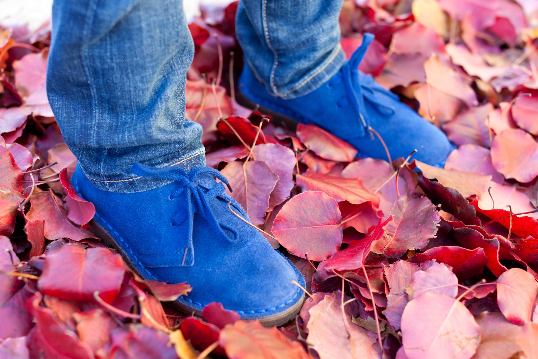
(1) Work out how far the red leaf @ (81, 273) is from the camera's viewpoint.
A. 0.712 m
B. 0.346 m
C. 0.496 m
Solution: B
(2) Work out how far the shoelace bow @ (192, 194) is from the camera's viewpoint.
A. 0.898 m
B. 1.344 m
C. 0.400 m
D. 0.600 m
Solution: C
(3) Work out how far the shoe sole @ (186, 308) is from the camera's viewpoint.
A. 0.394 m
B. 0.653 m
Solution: A
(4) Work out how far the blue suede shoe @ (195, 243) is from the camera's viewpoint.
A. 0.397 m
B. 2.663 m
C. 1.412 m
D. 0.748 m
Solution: A
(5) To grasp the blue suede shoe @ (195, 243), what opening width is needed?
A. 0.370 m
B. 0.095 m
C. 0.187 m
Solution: B
